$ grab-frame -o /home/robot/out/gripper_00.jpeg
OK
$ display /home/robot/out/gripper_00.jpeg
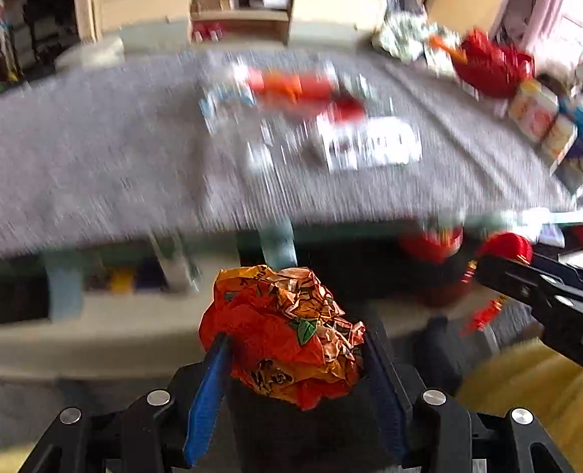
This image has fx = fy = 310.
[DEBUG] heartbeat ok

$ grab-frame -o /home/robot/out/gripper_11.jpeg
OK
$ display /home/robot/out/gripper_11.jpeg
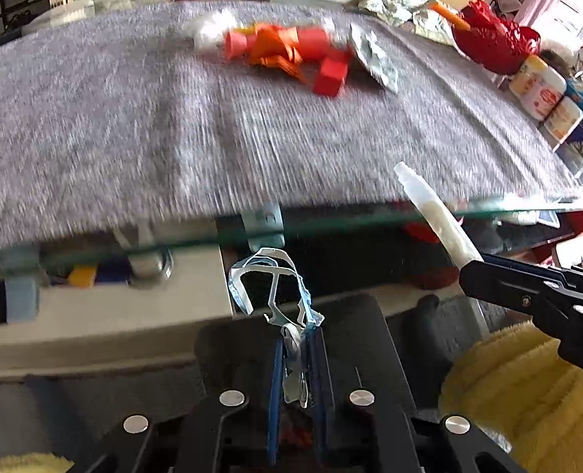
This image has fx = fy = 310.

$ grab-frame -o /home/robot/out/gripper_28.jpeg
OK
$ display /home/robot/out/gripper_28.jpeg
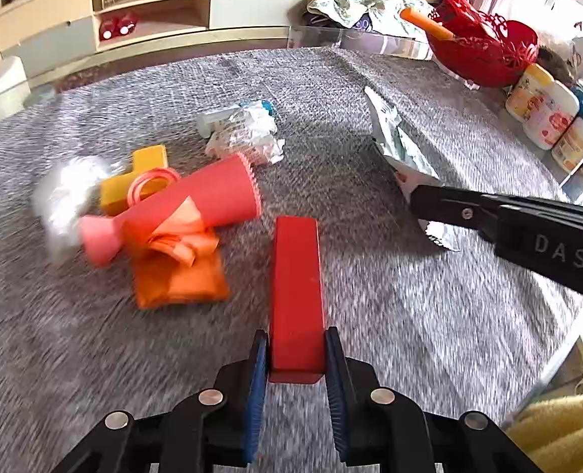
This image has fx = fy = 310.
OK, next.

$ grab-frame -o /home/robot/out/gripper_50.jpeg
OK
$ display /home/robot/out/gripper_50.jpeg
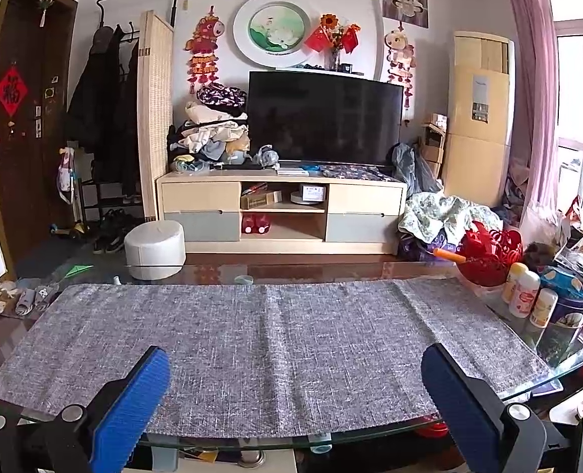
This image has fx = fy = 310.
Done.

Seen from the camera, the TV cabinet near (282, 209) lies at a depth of 1811 mm.
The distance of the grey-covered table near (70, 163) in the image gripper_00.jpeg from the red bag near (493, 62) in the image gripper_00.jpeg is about 724 mm.
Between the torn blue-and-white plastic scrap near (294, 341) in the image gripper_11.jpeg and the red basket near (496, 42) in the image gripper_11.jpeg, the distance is 638 mm.
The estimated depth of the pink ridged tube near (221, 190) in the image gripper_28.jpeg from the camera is 140 mm.
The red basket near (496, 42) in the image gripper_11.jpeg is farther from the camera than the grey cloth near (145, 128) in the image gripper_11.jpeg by 235 mm.
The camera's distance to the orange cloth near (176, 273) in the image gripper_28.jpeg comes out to 127 mm.
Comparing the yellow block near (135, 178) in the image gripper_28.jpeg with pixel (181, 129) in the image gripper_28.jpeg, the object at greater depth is pixel (181, 129) in the image gripper_28.jpeg.
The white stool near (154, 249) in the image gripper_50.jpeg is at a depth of 1316 mm.
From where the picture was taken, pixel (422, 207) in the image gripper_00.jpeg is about 245 mm away.
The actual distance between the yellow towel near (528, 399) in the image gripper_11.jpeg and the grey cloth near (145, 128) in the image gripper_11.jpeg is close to 474 mm.
